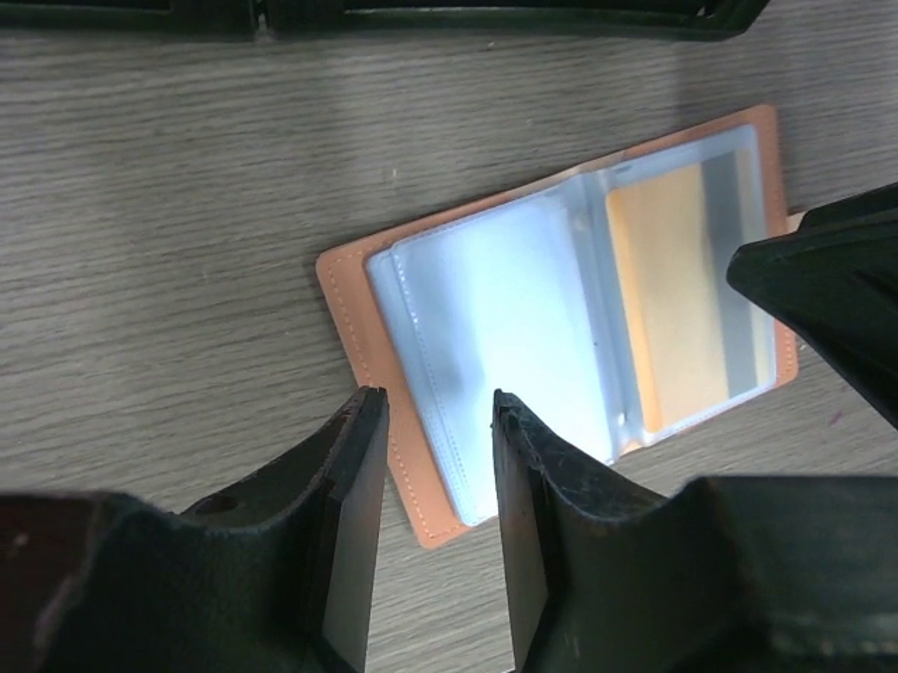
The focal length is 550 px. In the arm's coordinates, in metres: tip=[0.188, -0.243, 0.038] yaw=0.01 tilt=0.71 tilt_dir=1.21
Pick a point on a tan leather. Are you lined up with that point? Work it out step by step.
Tan leather: pixel (341, 274)
Going straight down, the gripper lands at: (420, 386)
Gap right in the picture ≈ -0.022 m
Gap up in the picture ≈ 0.034 m
Picture right, in the arm's axes = (cos(yaw), sin(yaw)) = (cos(0.01), sin(0.01)) = (1.000, 0.010)
Picture up, in the arm's axes = (-sin(yaw), cos(yaw)) = (-0.010, 1.000)
Move = gap right × picture right + gap up × picture up = -0.022 × (1.000, 0.010) + 0.034 × (-0.010, 1.000) = (-0.022, 0.034) m
Goal = tip + move = (0.188, -0.243) + (-0.022, 0.034) = (0.166, -0.209) m
Distance to move = √((-0.022)² + 0.034²) = 0.040 m
Lined up (within 0.02 m)? 0.040 ≥ 0.02, so no
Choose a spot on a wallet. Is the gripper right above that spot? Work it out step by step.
Wallet: pixel (571, 290)
Going straight down, the gripper lands at: (420, 386)
Gap right in the picture ≈ 0.048 m
Gap up in the picture ≈ 0.028 m
Picture right, in the arm's axes = (cos(yaw), sin(yaw)) = (cos(0.01), sin(0.01)) = (1.000, 0.010)
Picture up, in the arm's axes = (-sin(yaw), cos(yaw)) = (-0.010, 1.000)
Move = gap right × picture right + gap up × picture up = 0.048 × (1.000, 0.010) + 0.028 × (-0.010, 1.000) = (0.048, 0.028) m
Goal = tip + move = (0.188, -0.243) + (0.048, 0.028) = (0.236, -0.215) m
Distance to move = √(0.048² + 0.028²) = 0.056 m
Lined up (within 0.02 m)? 0.056 ≥ 0.02, so no
